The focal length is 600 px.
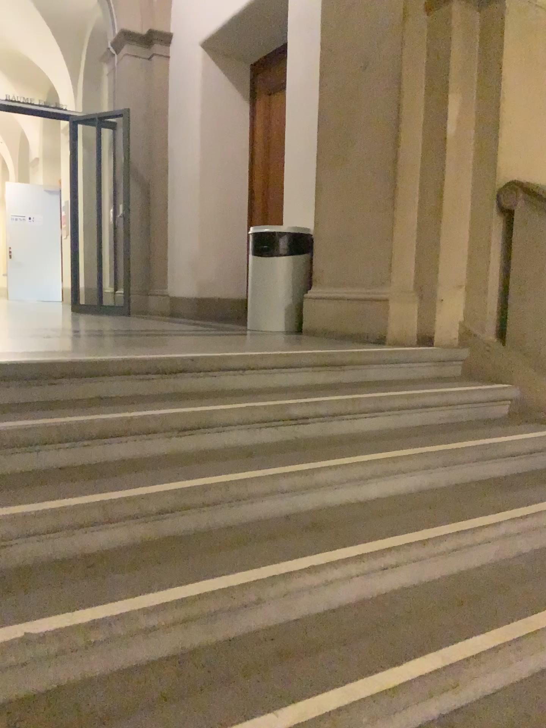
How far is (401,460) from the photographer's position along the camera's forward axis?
2.17 meters

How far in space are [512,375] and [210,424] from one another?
160 centimetres

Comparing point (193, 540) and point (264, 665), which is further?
point (193, 540)

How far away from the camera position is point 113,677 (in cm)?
137

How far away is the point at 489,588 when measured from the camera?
1834 millimetres

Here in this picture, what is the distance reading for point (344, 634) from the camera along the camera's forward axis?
5.14 ft

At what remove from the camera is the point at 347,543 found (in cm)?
175

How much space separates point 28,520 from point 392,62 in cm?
286

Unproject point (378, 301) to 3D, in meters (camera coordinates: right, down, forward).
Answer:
(0.58, -0.30, 3.31)

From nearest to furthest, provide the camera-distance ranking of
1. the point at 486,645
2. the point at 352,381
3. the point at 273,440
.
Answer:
the point at 486,645, the point at 273,440, the point at 352,381

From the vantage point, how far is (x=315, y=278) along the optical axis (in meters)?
3.82

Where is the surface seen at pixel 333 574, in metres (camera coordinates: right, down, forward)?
(0.17, 0.61, 1.67)

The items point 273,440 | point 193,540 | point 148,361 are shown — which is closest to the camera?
point 193,540

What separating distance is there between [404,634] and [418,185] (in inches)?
93.0

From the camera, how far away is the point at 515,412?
9.20ft

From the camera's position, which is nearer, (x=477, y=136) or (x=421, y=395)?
(x=421, y=395)

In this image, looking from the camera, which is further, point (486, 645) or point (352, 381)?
point (352, 381)

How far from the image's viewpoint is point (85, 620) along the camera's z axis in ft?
4.33

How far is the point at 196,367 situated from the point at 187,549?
3.01 feet

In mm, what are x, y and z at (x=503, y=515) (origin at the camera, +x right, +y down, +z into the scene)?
(765, 525, 1998)

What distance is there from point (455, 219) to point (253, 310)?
5.49ft

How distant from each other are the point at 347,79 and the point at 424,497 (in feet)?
8.16

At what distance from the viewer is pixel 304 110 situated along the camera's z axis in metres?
4.42
